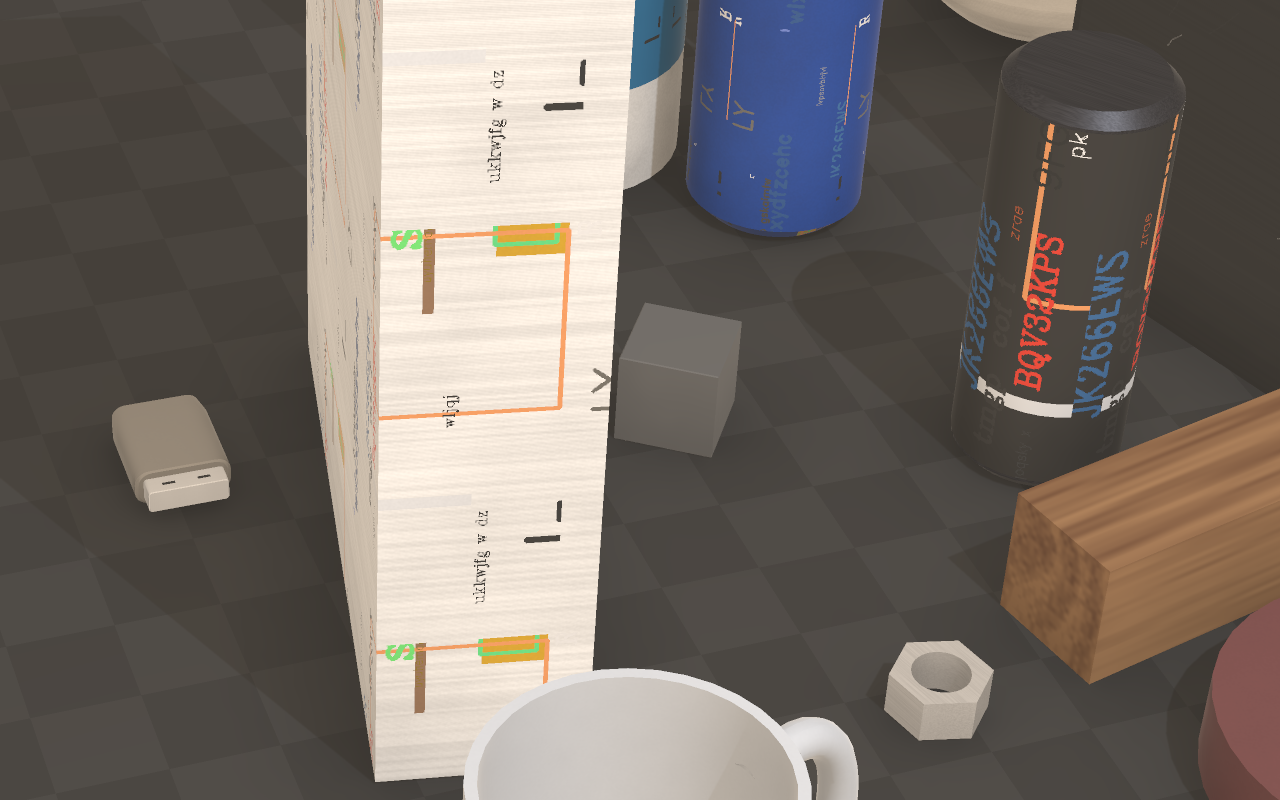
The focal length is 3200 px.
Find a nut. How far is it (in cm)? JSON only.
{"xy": [943, 674], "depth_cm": 89.6}
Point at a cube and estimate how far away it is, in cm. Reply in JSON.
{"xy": [677, 379], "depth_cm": 96.5}
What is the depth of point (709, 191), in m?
1.07
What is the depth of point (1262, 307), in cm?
101.0
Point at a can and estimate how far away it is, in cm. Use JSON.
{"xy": [1065, 252], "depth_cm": 92.1}
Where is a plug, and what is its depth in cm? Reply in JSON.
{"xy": [171, 453], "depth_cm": 94.7}
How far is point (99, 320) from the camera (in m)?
1.02
